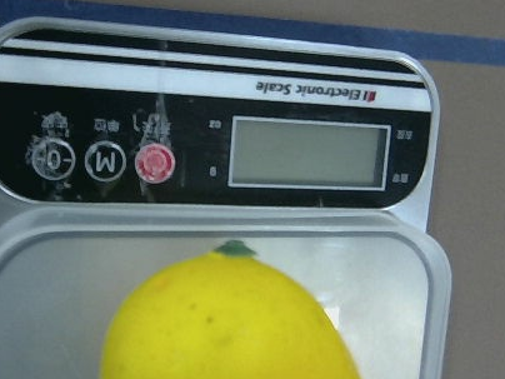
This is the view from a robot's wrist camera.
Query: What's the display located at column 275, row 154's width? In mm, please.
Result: 22 millimeters
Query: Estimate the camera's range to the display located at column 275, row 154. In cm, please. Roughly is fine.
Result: 18 centimeters
